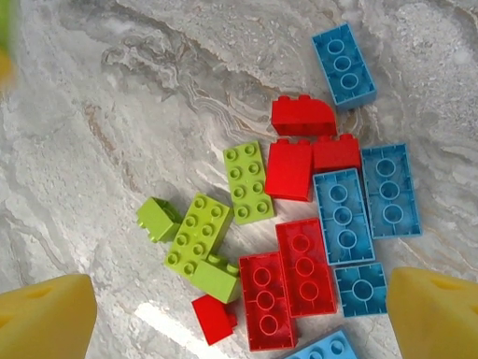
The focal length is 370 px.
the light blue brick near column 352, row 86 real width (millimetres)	31
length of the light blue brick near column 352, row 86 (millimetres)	66
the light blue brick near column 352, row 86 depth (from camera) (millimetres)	285
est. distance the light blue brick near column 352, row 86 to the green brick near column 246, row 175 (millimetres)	109
